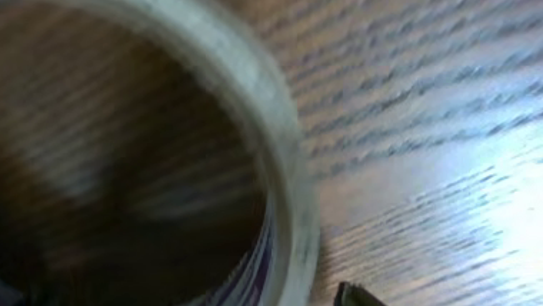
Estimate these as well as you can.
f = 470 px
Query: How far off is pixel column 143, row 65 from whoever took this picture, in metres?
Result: approximately 0.088 metres
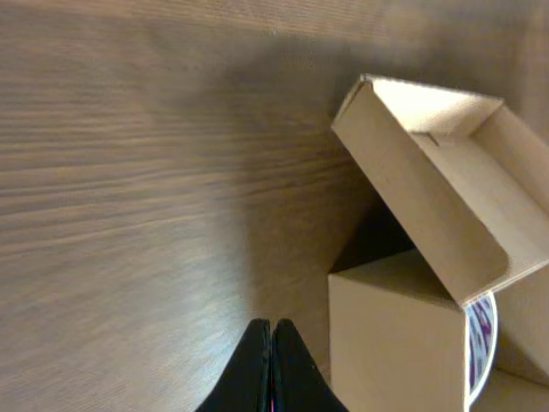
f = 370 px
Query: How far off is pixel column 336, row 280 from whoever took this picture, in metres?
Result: approximately 0.263 metres
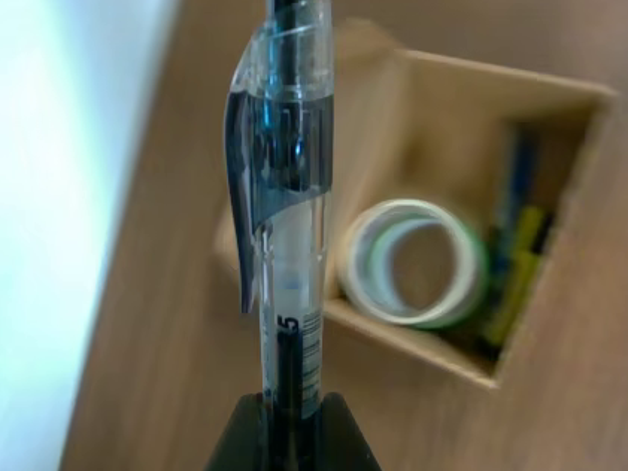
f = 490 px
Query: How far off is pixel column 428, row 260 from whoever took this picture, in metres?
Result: approximately 0.419 metres
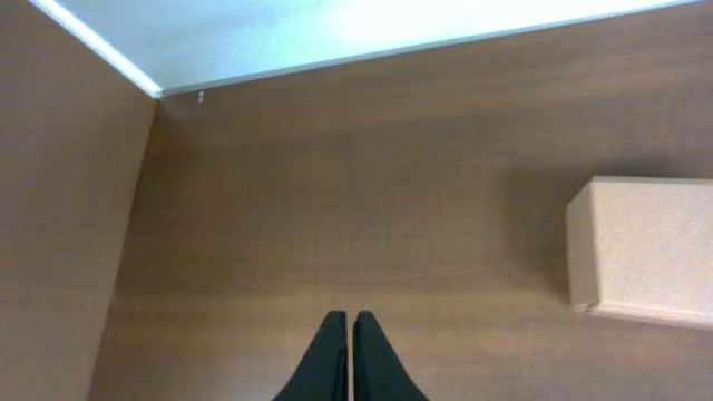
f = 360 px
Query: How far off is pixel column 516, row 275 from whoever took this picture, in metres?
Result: approximately 0.467 metres
